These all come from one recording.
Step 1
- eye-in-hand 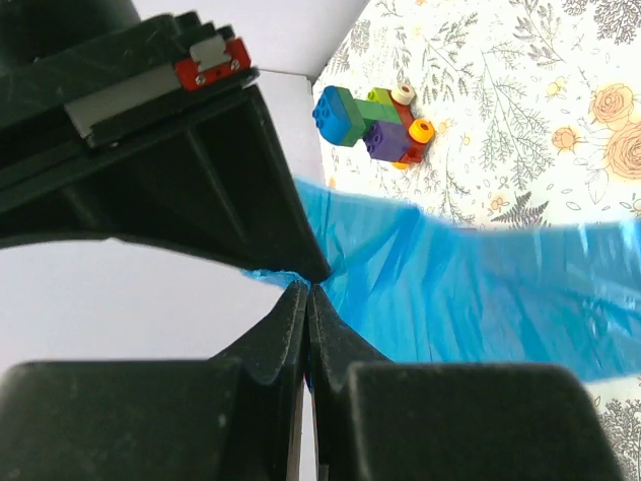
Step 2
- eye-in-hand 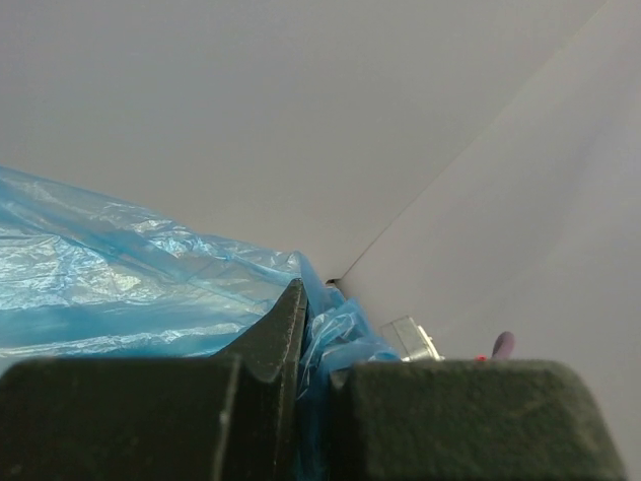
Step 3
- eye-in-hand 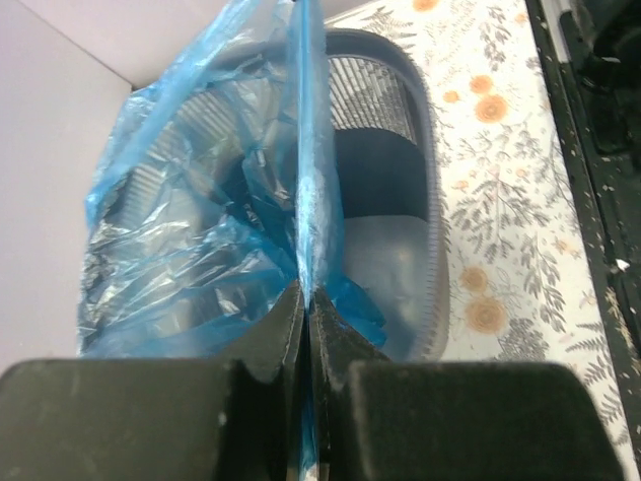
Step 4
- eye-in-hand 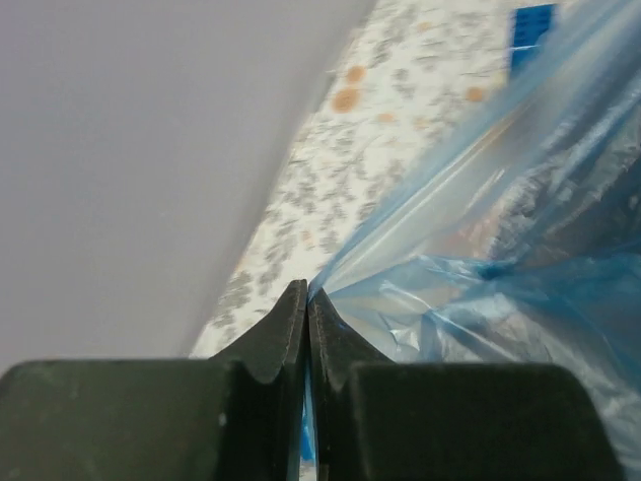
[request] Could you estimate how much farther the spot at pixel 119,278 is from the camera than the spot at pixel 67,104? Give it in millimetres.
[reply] 86 millimeters
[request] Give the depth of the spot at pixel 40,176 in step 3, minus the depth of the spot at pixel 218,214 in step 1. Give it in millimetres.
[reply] 493 millimeters
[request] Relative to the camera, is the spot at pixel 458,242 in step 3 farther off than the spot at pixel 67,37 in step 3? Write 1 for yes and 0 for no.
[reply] 0
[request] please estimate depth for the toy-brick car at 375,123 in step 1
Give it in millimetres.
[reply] 452 millimeters
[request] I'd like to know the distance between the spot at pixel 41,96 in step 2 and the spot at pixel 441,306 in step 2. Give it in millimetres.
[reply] 717 millimeters
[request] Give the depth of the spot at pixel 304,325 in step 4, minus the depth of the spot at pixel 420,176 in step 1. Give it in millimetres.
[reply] -387 millimeters
